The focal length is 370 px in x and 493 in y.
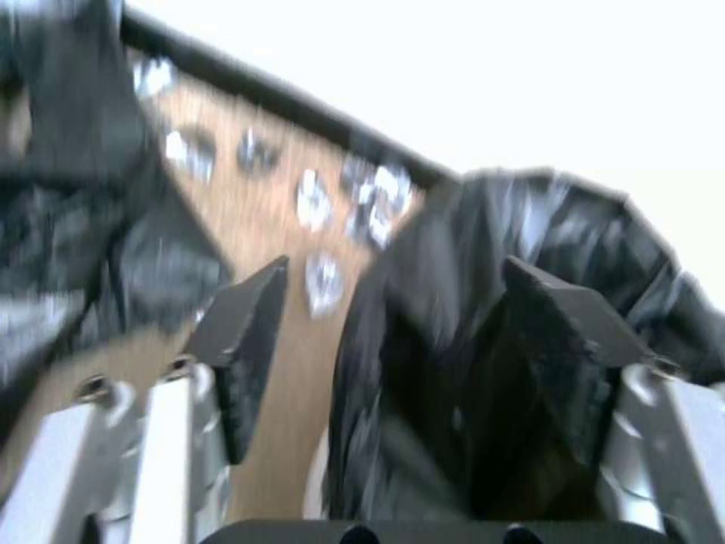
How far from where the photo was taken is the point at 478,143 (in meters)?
0.50

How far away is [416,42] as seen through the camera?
425 mm

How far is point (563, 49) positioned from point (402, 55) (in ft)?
0.58

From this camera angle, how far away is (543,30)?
1.292 ft

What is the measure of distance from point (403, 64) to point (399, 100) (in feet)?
0.13

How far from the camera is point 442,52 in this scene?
428mm

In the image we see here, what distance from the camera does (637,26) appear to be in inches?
14.66

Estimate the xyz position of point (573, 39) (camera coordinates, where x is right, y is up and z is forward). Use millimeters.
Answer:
(227, 188, 391)

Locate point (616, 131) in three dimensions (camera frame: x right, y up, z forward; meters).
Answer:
(0.312, 0.130, 0.447)

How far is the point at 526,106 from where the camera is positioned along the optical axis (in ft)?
1.48

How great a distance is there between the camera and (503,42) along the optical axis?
40.9 centimetres

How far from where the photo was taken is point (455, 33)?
16.24 inches

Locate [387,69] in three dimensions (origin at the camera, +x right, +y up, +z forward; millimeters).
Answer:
(31, 188, 454)

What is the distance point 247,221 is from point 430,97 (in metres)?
0.26

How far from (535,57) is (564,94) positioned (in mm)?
54

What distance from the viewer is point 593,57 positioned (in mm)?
398
